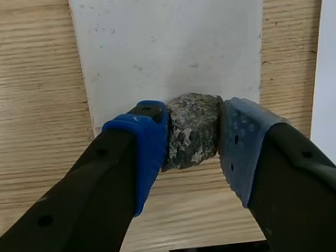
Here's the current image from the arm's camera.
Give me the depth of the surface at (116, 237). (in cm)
About 11.0 cm.
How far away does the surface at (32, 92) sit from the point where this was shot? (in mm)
133 mm, roughly.
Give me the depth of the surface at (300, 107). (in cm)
Approximately 14.2 cm.
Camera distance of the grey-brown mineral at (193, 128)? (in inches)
Approximately 5.5 in.
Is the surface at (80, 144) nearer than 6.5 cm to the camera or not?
No.
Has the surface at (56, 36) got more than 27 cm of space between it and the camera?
No.
